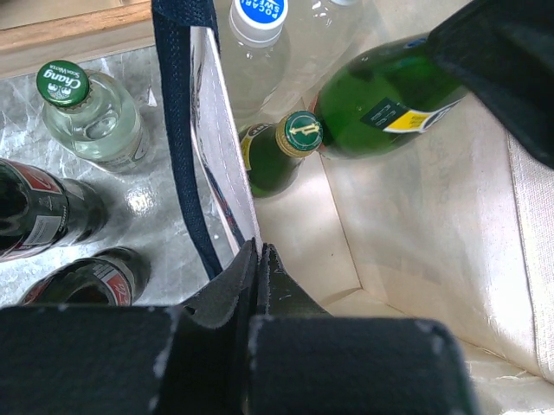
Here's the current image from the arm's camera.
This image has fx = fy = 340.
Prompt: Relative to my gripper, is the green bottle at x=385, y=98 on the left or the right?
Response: right

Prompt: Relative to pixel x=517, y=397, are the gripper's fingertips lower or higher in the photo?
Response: higher

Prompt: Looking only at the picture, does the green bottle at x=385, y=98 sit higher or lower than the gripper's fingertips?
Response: higher

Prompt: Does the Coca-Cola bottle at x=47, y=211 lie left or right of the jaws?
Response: left

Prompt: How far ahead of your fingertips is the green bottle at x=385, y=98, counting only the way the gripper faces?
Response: about 3.3 inches

